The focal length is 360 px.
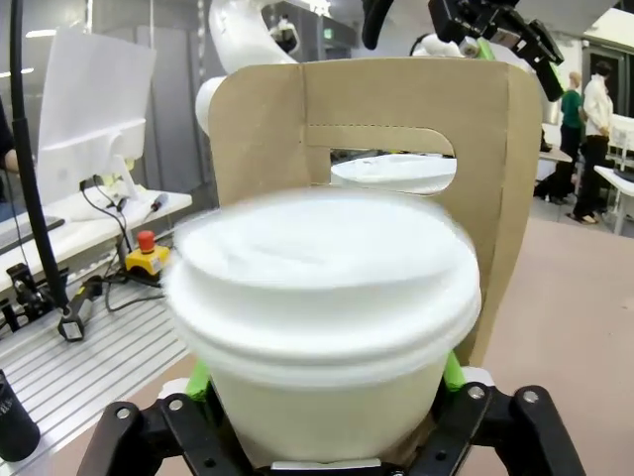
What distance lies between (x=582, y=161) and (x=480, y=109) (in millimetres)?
4447

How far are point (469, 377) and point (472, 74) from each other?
103mm

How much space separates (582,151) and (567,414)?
4.277m

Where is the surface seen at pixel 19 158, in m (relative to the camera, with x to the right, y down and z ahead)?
(-0.400, -0.119, 0.356)

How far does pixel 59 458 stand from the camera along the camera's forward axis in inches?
7.30

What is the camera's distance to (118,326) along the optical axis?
23.18 inches

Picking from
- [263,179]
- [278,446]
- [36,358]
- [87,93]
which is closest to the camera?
[278,446]

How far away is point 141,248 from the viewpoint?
731 mm

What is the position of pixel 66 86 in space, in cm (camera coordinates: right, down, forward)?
(-52.5, -33.5, 57.5)

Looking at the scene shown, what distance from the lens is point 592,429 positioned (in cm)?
19.5

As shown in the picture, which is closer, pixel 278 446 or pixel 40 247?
pixel 278 446

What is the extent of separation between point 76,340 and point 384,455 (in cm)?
65.2

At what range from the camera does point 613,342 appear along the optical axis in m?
0.282

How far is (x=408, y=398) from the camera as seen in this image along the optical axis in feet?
0.278

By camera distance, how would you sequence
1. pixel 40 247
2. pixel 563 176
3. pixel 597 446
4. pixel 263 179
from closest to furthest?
pixel 263 179 < pixel 597 446 < pixel 40 247 < pixel 563 176

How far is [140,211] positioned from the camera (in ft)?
2.782

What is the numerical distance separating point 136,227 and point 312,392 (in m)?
0.932

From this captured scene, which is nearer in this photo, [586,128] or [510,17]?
[510,17]

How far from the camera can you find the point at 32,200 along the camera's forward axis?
383mm

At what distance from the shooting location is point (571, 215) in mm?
3125

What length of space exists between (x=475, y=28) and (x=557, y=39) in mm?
6330

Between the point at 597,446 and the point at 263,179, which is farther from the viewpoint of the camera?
the point at 597,446

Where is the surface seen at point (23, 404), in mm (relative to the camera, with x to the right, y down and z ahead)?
(-457, 245, 386)
